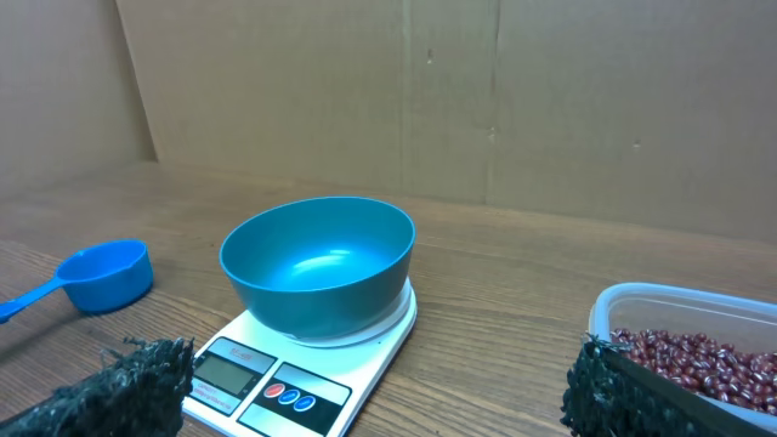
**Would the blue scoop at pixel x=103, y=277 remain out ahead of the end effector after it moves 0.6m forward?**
Nope

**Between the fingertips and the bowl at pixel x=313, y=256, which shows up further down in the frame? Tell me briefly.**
In the frame, the fingertips appear further down.

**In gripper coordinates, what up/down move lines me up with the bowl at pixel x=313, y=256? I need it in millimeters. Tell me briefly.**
The gripper should go 139mm down.

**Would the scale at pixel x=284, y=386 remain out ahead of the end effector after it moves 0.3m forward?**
Nope

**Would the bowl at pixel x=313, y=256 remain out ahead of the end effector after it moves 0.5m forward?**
Nope

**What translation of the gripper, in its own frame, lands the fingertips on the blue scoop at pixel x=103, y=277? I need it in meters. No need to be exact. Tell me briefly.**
It's 0.29m left, 0.15m down and 0.27m forward in the gripper's frame.

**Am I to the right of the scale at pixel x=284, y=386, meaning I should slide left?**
Yep

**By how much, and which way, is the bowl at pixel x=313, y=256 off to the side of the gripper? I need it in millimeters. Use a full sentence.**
For the fingers to line up with the bowl at pixel x=313, y=256, the hand should shift 77mm left.

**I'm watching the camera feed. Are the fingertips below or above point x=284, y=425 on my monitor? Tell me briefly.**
The fingertips appear above point x=284, y=425 in the picture.

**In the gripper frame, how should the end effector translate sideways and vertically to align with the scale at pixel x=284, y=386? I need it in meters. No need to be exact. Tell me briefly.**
It's 0.08m left and 0.17m down in the gripper's frame.

